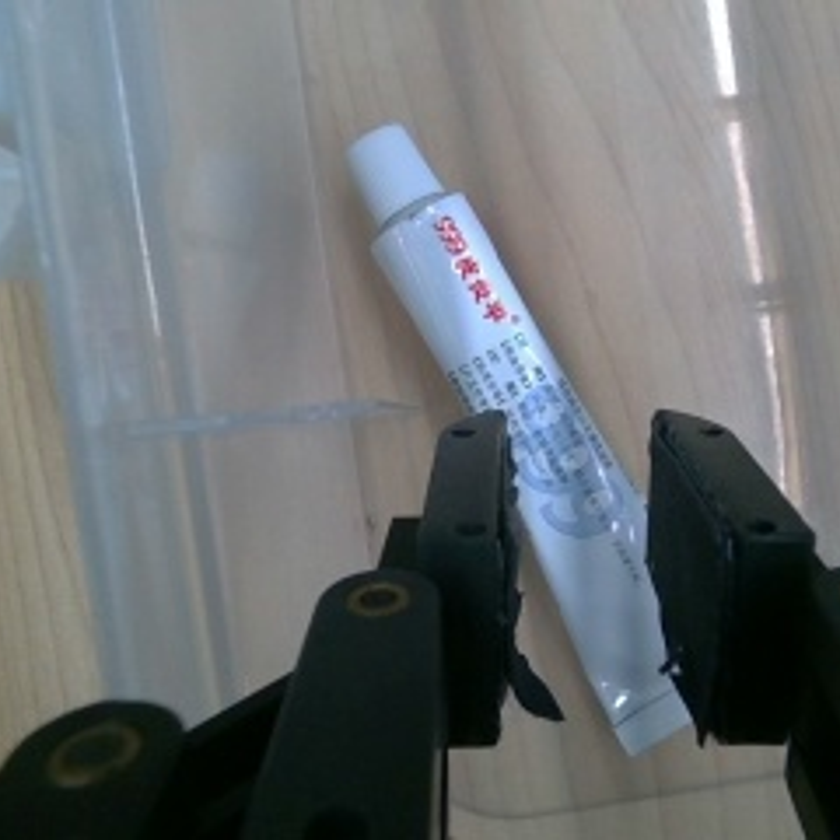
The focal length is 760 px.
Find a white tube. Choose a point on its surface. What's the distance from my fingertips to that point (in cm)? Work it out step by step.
Where the fingertips would meet: at (576, 464), depth ~ 11.2 cm
White tube: at (477, 306), depth ~ 14.3 cm
Ahead = object depth - fingertip depth = 14.3 - 11.2 = 3.1 cm
Right of the fingertips ~ -1.6 cm
Down from the fingertips ~ -2.8 cm
Distance = sqrt(ahead**2 + right**2 + down**2) = sqrt(3.1**2 + (-1.6)**2 + (-2.8)**2) = 4.5 cm
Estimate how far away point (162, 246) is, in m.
0.161
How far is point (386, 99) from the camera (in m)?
0.162
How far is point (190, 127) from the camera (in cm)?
16.1
